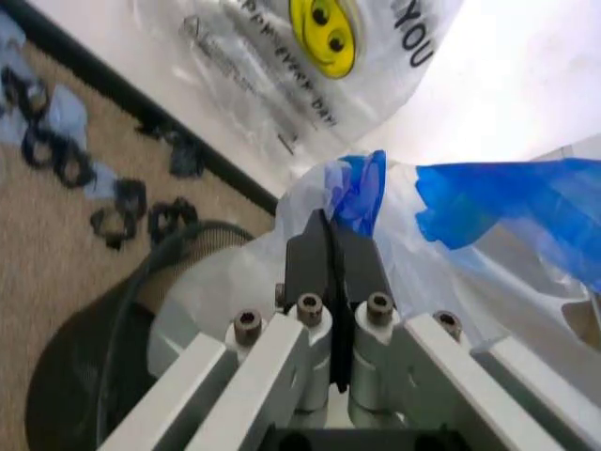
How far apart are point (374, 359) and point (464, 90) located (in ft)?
1.70

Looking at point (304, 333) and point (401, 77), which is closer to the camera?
point (304, 333)

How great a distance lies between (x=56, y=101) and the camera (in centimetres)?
43.3

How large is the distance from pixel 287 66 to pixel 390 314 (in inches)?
13.61

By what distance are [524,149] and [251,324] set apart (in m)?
0.71

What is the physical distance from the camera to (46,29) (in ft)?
1.36

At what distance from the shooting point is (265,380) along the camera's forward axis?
6.5 cm

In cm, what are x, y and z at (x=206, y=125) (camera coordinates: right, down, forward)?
(-17.1, -13.9, 55.9)

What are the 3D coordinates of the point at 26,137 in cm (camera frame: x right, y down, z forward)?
(-36.4, -8.8, 40.2)

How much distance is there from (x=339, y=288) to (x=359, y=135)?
1.349 feet

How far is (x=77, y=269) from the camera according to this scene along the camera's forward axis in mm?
424

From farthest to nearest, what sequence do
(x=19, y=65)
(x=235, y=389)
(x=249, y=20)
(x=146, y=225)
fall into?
(x=146, y=225), (x=19, y=65), (x=249, y=20), (x=235, y=389)

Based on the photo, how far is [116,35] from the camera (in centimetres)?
42.6

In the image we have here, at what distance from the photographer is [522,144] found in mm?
596

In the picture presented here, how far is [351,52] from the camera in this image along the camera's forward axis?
14.64 inches

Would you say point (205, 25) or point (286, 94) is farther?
point (286, 94)

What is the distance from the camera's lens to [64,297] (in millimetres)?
406

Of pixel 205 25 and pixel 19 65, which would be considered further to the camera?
pixel 19 65

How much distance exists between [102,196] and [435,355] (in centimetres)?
52.3

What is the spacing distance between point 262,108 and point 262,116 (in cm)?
1.2

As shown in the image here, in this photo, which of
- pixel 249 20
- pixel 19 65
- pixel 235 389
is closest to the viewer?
pixel 235 389

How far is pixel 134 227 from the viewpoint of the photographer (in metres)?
0.49

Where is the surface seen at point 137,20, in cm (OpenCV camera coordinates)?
(-18.8, -17.9, 35.0)
